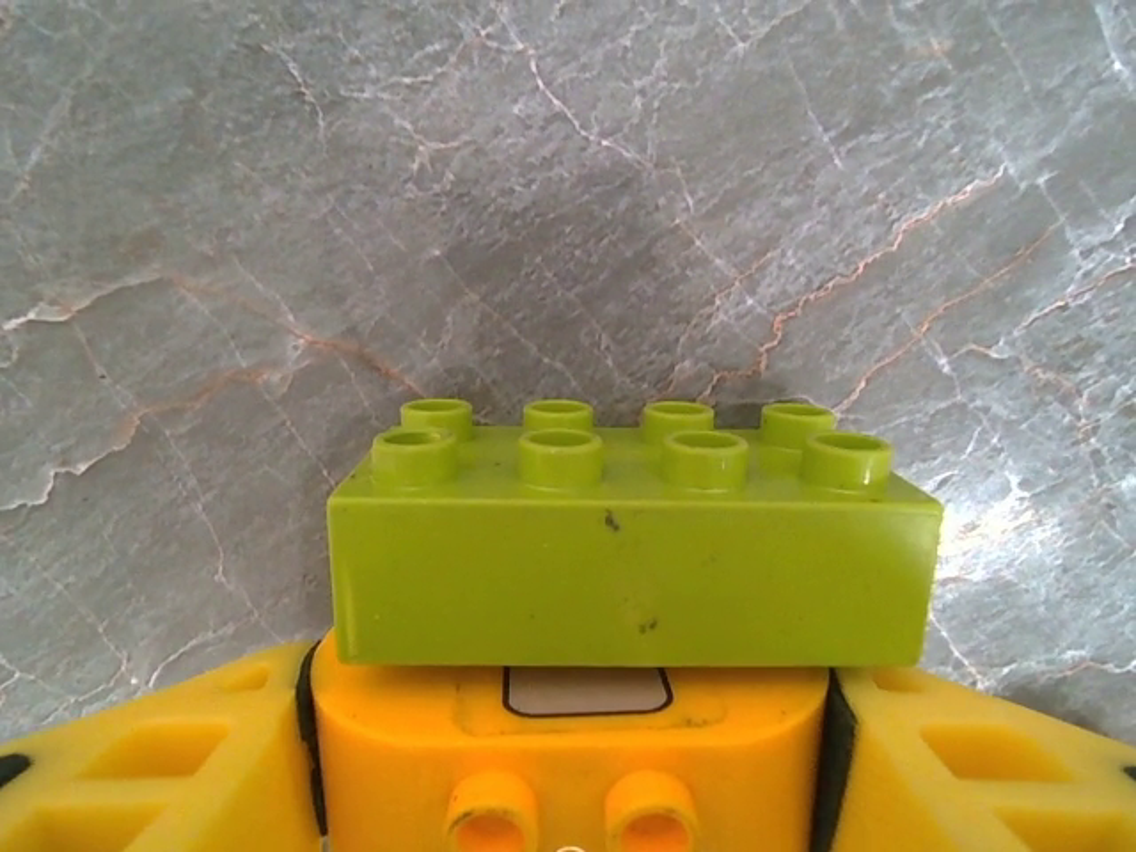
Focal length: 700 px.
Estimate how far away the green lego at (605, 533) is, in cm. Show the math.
True span ≈ 6.2 cm
Opposite edges: (329, 531), (937, 536)
Apparent span = √((937 − 329)² + (536 − 531)²) = 608 px
Depth = focal length × true span / apparent span = 700 × 6.2 / 608 = 7.1 cm
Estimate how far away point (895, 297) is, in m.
0.10
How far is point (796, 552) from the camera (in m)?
0.07
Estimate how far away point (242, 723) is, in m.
0.07
